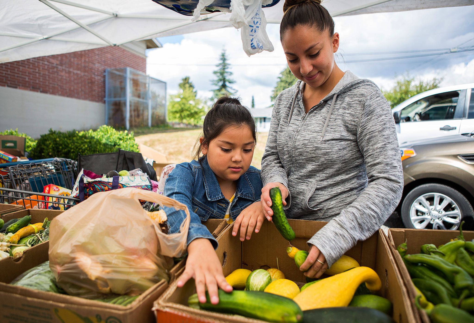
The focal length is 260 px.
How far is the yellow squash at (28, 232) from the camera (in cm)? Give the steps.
Opposite edges: (9, 241), (42, 223)
Real span: about 27.3 cm
Span in pixels = sqrt((42 - 9)^2 + (241 - 223)^2) = 38 px
Distance from the camera = focal length * real span / span in pixels = 260 * 27.3 / 38 = 186.8 cm
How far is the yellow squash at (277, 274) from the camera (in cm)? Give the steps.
Opposite edges: (266, 270), (285, 278)
Real span: about 10.8 cm
Span in pixels = sqrt((285 - 266)^2 + (278 - 270)^2) = 21 px
Distance from the camera = focal length * real span / span in pixels = 260 * 10.8 / 21 = 133.7 cm
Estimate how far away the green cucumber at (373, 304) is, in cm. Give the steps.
Opposite edges: (352, 298), (392, 307)
Real span: about 15.7 cm
Span in pixels = sqrt((392 - 352)^2 + (307 - 298)^2) = 41 px
Distance from the camera = focal length * real span / span in pixels = 260 * 15.7 / 41 = 99.6 cm
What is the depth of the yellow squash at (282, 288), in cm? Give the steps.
Opposite edges: (268, 284), (299, 292)
Real span: about 14.1 cm
Span in pixels = sqrt((299 - 268)^2 + (292 - 284)^2) = 32 px
Distance from the camera = focal length * real span / span in pixels = 260 * 14.1 / 32 = 114.6 cm
